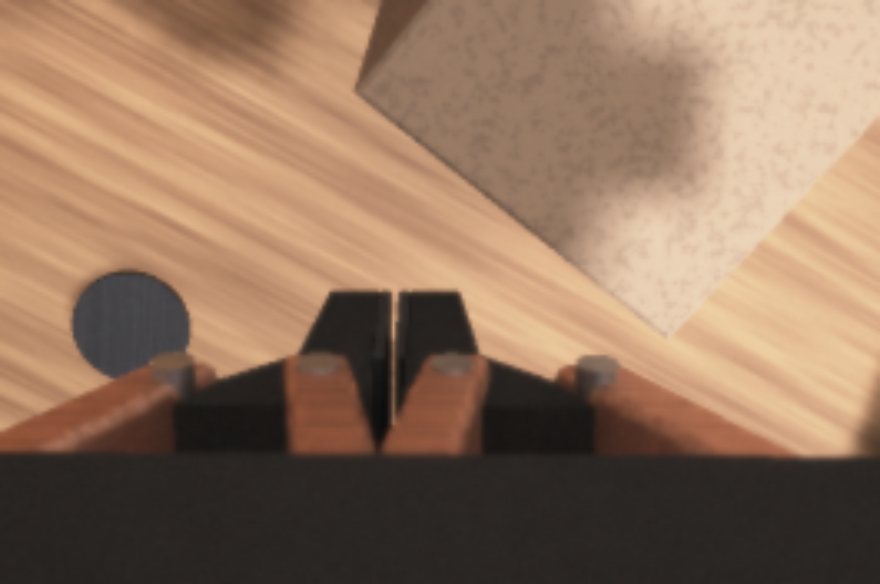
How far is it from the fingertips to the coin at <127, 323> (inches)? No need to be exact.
Around 4 inches, I'd say.
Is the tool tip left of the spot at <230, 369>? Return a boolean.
False
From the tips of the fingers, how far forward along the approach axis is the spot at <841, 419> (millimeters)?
That'd be 81 millimeters.
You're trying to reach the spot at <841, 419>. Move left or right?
That's right.
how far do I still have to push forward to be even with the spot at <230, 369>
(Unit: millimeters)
About 81 millimeters, forward only.
